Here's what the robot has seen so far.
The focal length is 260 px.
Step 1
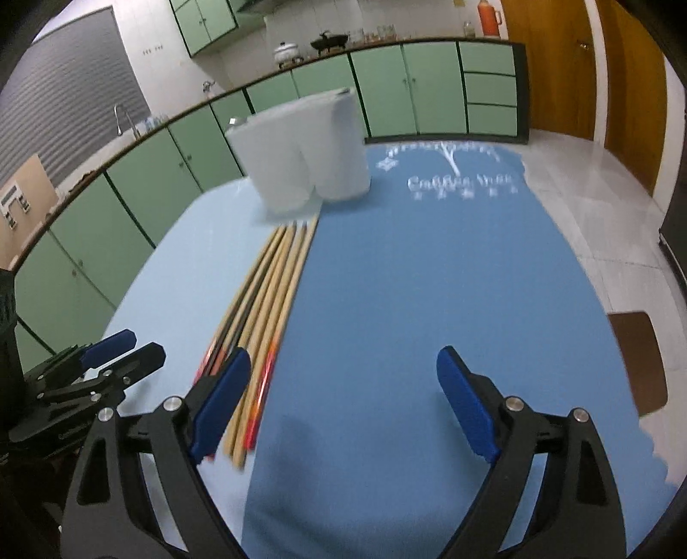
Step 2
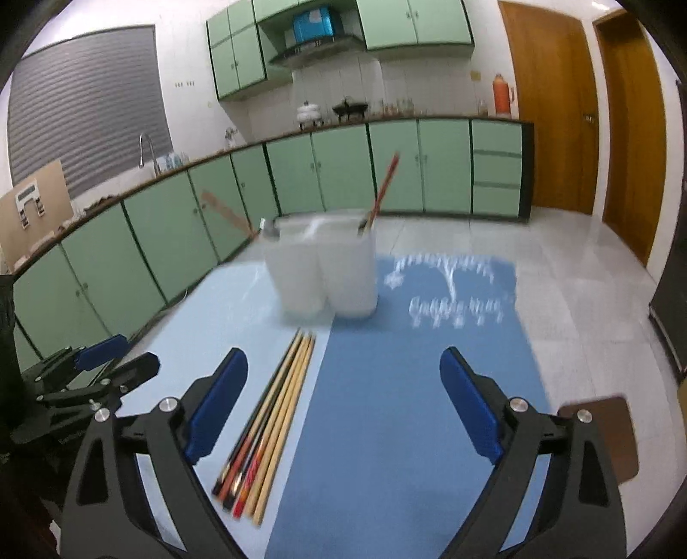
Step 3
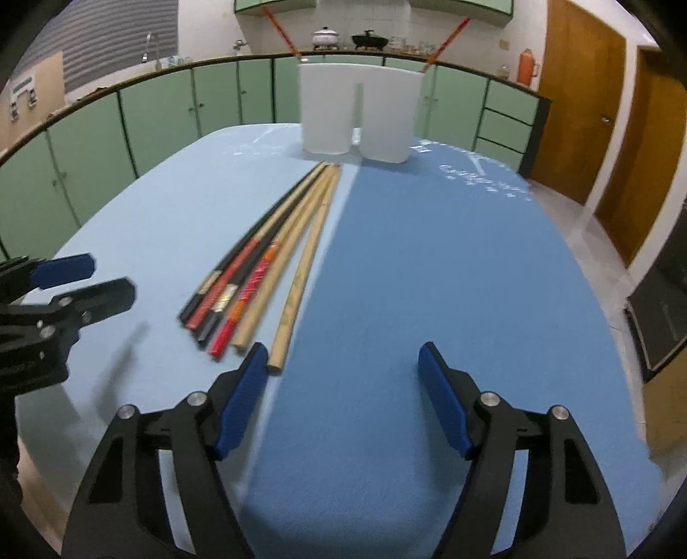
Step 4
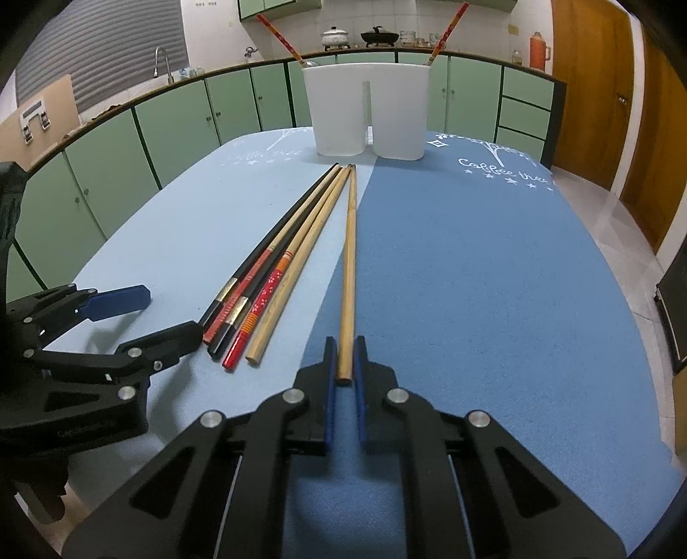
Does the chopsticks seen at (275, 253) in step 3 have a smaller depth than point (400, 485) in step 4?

no

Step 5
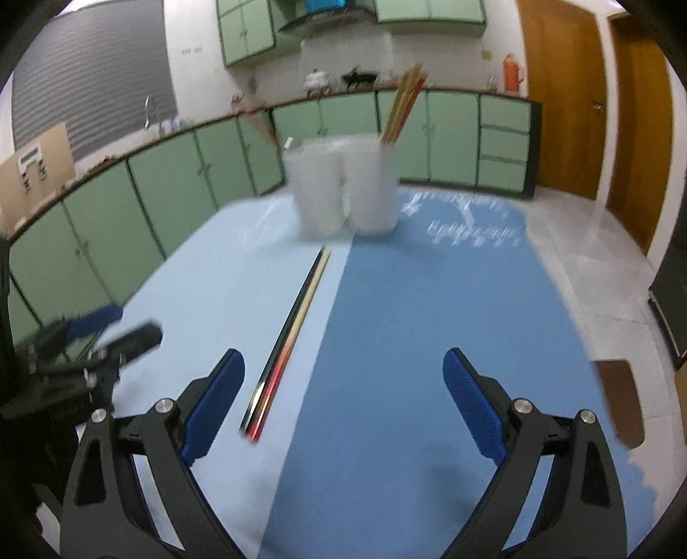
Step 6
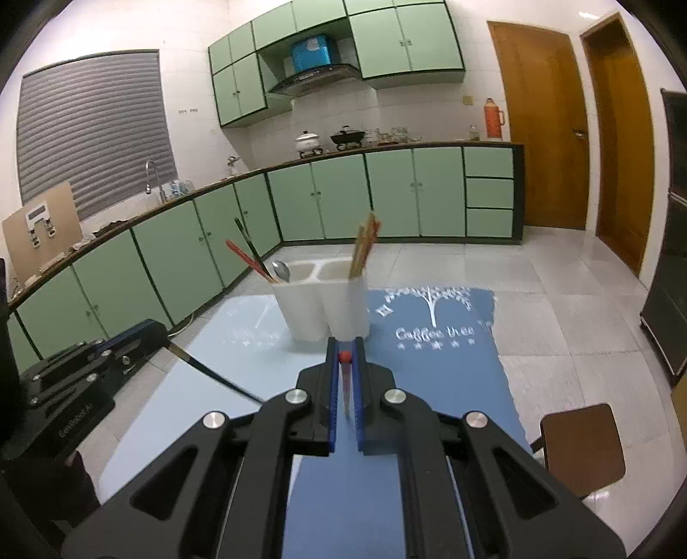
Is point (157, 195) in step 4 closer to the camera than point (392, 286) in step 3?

no

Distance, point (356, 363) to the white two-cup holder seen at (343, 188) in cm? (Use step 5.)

23 cm

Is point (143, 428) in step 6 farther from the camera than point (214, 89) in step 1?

no

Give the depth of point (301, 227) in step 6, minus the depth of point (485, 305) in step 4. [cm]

221 cm

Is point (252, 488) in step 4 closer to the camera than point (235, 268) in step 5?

yes

